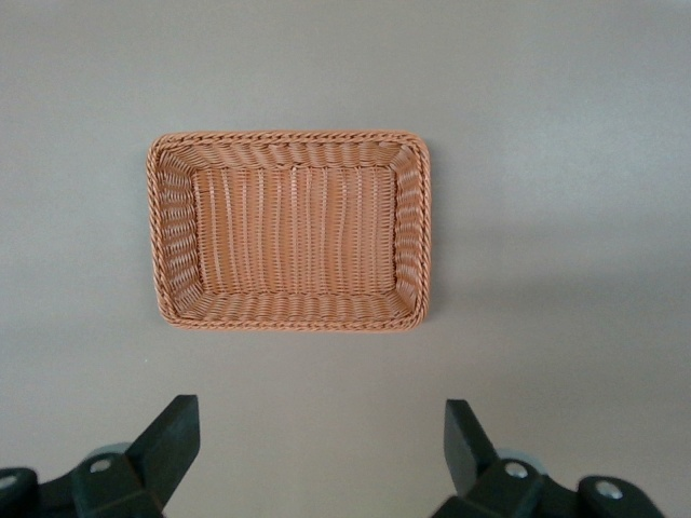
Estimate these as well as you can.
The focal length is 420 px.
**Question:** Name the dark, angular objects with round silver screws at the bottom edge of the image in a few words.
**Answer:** Robot gripper fingers

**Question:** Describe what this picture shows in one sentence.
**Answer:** An empty, rectangular woven basket sits on a plain grey surface, with two dark gripper fingers reaching in from the bottom corners.

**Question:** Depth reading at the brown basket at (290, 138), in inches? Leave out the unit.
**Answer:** 19.7

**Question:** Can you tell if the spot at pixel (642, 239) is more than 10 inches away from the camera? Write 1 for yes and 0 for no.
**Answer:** 1

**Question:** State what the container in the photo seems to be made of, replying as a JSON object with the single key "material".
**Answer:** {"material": "woven wicker or wicker-like strands"}

